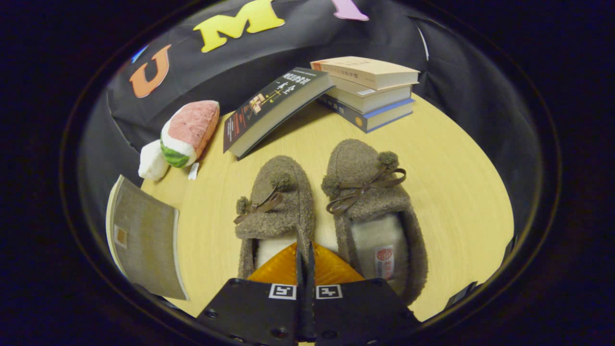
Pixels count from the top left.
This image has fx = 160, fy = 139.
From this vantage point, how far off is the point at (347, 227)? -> 13.8 cm, roughly.
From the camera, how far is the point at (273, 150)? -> It's 30.1 cm away.
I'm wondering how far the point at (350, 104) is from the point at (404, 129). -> It's about 12.5 cm.
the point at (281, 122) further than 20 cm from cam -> yes
